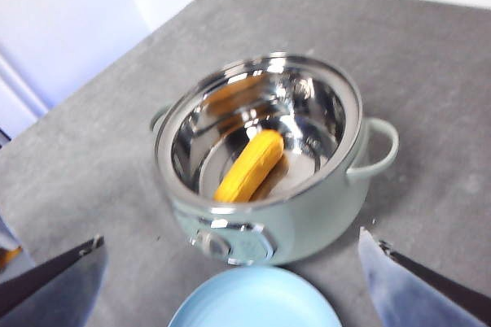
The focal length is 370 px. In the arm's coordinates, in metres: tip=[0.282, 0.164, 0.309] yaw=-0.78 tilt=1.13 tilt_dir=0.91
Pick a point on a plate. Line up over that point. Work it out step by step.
Plate: pixel (255, 323)
Going straight down, the gripper lands: below the image
Error right in the image: about -0.046 m
Error up in the image: about 0.082 m
Image right, in the arm's axes = (cos(yaw), sin(yaw)) = (cos(-0.78), sin(-0.78)) = (0.711, -0.703)
Image up, in the arm's axes = (-sin(yaw), cos(yaw)) = (0.703, 0.711)
Move = error right * image right + error up * image up = -0.046 * (0.711, -0.703) + 0.082 * (0.703, 0.711) = (0.025, 0.091) m
Target = tip + move = (0.282, 0.164) + (0.025, 0.091) = (0.307, 0.255) m
Distance to move = sqrt(0.025^2 + 0.091^2) = 0.094 m
Already lined up (within 0.02 m)? 0.094 >= 0.02, so no
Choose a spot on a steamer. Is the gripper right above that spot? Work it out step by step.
Steamer: pixel (295, 209)
Going straight down, the gripper lands: below the image
Error right in the image: about 0.018 m
Error up in the image: about 0.141 m
Image right, in the arm's axes = (cos(yaw), sin(yaw)) = (cos(-0.78), sin(-0.78)) = (0.711, -0.703)
Image up, in the arm's axes = (-sin(yaw), cos(yaw)) = (0.703, 0.711)
Move = error right * image right + error up * image up = 0.018 * (0.711, -0.703) + 0.141 * (0.703, 0.711) = (0.112, 0.088) m
Target = tip + move = (0.282, 0.164) + (0.112, 0.088) = (0.394, 0.252) m
Distance to move = sqrt(0.112^2 + 0.088^2) = 0.142 m
Lined up (within 0.02 m)? 0.142 >= 0.02, so no
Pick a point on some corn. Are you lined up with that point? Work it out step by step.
Corn: pixel (251, 167)
Going straight down, the gripper lands: below the image
Error right in the image: about -0.029 m
Error up in the image: about 0.236 m
Image right, in the arm's axes = (cos(yaw), sin(yaw)) = (cos(-0.78), sin(-0.78)) = (0.711, -0.703)
Image up, in the arm's axes = (-sin(yaw), cos(yaw)) = (0.703, 0.711)
Move = error right * image right + error up * image up = -0.029 * (0.711, -0.703) + 0.236 * (0.703, 0.711) = (0.145, 0.188) m
Target = tip + move = (0.282, 0.164) + (0.145, 0.188) = (0.427, 0.352) m
Distance to move = sqrt(0.145^2 + 0.188^2) = 0.237 m
Lined up (within 0.02 m)? 0.237 >= 0.02, so no
